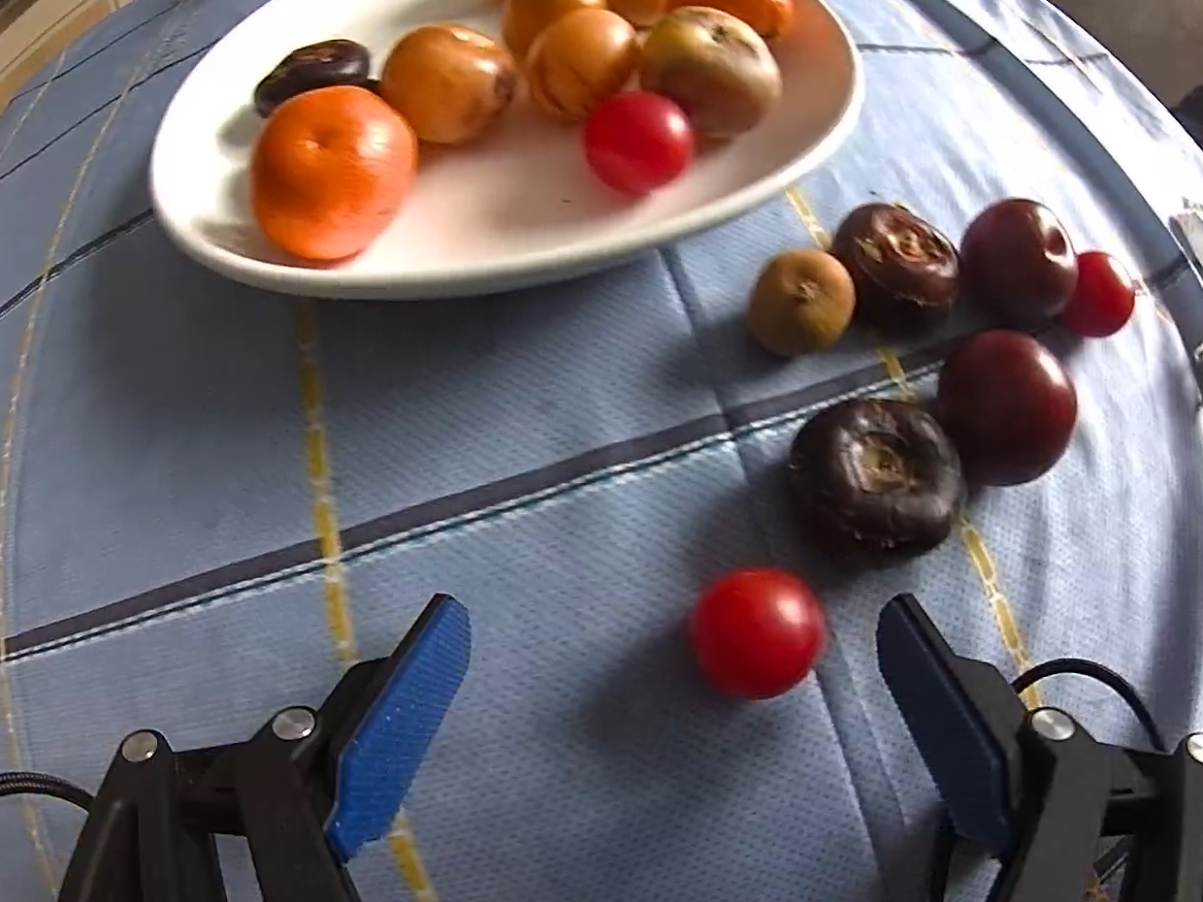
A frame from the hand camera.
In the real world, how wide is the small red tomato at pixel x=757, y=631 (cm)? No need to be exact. ~3 cm
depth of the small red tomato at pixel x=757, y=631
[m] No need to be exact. ~0.11 m
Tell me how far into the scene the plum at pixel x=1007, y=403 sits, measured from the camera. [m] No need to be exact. ~0.13 m
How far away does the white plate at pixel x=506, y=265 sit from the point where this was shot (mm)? ~114 mm
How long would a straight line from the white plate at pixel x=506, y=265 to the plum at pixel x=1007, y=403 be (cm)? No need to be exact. ~12 cm
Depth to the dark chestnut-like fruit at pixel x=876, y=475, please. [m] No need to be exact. ~0.13 m
